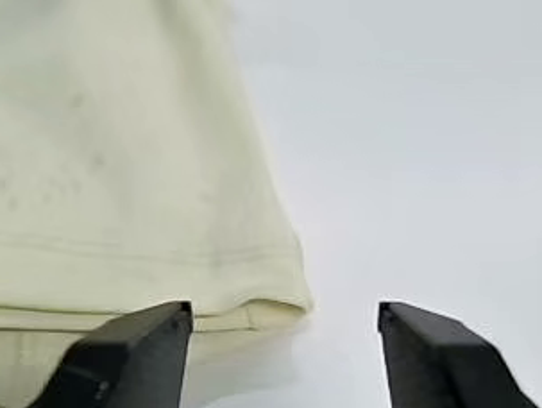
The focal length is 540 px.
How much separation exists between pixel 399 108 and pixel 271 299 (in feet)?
0.427

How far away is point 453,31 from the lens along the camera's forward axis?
0.992 ft

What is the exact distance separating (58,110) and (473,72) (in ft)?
0.642

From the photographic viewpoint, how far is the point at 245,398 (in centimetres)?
15.7

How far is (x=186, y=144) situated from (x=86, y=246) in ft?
0.178

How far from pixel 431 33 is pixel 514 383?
10.44 inches

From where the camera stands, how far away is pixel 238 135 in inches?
8.14

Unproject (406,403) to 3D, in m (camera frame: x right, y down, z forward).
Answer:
(0.020, 0.029, 0.076)

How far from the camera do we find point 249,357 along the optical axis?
0.166m

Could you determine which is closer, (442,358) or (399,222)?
(442,358)

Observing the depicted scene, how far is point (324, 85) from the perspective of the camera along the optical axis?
0.261 metres

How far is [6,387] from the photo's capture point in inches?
5.80

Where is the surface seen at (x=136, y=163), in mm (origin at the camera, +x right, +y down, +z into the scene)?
(-46, -13, 192)

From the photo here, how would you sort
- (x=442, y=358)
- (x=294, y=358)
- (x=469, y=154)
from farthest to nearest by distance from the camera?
1. (x=469, y=154)
2. (x=294, y=358)
3. (x=442, y=358)

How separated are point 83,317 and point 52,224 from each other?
3.3 centimetres

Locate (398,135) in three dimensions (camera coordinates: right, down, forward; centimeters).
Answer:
(5.6, -3.0, 24.5)

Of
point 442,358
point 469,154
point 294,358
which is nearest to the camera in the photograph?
point 442,358

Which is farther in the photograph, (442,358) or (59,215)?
(59,215)

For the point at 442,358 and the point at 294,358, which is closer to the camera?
the point at 442,358

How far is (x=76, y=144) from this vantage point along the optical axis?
0.197 metres

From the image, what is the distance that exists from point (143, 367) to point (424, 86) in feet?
0.753

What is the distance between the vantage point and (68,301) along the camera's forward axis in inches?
6.18

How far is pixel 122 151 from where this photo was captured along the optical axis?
195mm
